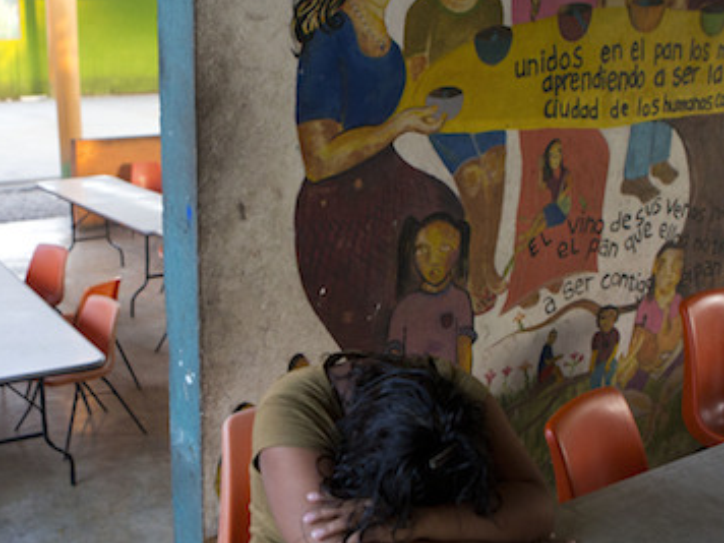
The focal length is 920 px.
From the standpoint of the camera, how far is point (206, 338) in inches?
115

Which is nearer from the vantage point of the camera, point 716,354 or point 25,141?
point 716,354

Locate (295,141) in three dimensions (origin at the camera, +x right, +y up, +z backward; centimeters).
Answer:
(-22, 42, -295)

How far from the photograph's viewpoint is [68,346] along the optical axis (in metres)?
4.32

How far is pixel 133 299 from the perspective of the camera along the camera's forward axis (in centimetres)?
754

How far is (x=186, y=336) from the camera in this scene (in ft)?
9.73

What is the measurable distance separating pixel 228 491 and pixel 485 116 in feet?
5.65

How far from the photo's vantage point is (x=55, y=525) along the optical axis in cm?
436

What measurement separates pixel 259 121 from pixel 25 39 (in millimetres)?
23172

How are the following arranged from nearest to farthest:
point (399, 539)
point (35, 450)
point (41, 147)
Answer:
point (399, 539), point (35, 450), point (41, 147)

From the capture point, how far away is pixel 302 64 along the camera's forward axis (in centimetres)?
290

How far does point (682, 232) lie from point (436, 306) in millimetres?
1545

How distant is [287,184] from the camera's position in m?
2.97

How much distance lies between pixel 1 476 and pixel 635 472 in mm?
3433

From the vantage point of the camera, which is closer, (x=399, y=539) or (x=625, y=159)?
(x=399, y=539)

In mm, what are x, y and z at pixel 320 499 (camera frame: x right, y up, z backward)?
(-87, -468, -1874)

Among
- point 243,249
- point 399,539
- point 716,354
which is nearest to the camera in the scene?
point 399,539

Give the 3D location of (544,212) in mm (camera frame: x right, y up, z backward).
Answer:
(723, 235, -3812)

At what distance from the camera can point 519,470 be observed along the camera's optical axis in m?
2.13

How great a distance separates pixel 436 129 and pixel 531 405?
1388 millimetres

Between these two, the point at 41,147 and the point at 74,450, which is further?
the point at 41,147

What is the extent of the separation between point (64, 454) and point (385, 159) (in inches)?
110

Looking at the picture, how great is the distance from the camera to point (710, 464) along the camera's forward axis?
2.56m
